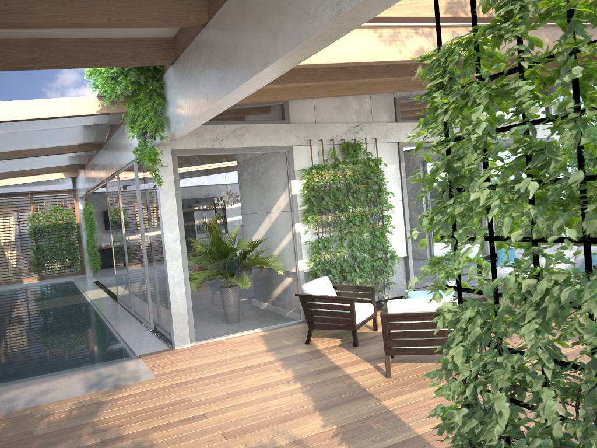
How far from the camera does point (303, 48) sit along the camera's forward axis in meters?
3.17

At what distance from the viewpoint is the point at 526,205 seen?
1831mm

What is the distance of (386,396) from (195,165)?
4058 millimetres

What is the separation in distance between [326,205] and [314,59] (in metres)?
2.88

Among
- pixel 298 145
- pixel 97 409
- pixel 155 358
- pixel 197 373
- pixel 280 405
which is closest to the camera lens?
pixel 280 405

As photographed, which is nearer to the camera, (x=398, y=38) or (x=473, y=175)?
(x=473, y=175)

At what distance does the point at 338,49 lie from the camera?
5.45 meters

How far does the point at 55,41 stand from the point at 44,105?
104 inches

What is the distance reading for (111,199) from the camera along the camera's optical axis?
10.9 metres

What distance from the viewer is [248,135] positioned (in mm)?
7379

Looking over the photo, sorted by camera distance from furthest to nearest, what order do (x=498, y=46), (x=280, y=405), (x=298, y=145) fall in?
1. (x=298, y=145)
2. (x=280, y=405)
3. (x=498, y=46)

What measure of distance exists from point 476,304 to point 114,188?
9.41 m

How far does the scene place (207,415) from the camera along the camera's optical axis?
14.9ft

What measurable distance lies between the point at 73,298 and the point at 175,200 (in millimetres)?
7836

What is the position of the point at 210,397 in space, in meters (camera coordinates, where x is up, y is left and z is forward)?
(-1.66, 0.85, 4.96)

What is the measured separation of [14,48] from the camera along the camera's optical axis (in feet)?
16.0

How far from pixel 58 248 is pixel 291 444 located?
16.9 m

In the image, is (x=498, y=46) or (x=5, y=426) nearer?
(x=498, y=46)

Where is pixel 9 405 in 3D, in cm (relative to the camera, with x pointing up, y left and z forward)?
(-185, 295, 527)

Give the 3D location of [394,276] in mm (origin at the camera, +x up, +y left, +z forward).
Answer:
(-875, -1619, 8674)

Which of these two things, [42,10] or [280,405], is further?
[280,405]

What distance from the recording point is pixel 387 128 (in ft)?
27.9

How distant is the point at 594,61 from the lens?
1626mm
